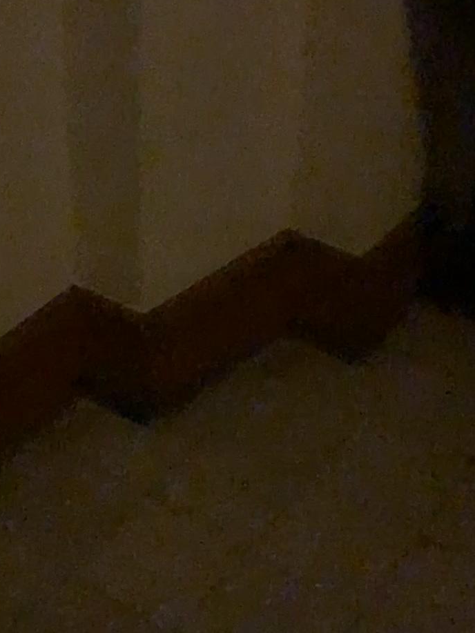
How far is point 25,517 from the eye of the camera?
5.90ft

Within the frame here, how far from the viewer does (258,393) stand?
2084mm

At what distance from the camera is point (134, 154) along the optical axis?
5.70 feet

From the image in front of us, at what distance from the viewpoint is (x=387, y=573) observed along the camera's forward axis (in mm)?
1754

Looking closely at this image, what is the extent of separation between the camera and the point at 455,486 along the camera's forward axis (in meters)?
1.91

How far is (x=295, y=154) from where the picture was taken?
2042 mm

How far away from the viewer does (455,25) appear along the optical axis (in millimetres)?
2044

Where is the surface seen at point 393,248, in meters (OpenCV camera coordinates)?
(0.30, -0.13, 2.14)

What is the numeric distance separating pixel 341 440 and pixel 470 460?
0.22 metres

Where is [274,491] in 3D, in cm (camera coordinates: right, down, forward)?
(6, 29, 188)

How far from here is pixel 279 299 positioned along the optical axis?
2.19 meters

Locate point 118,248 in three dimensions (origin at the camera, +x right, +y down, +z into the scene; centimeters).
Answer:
(-20, -12, 184)

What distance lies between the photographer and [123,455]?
6.33ft
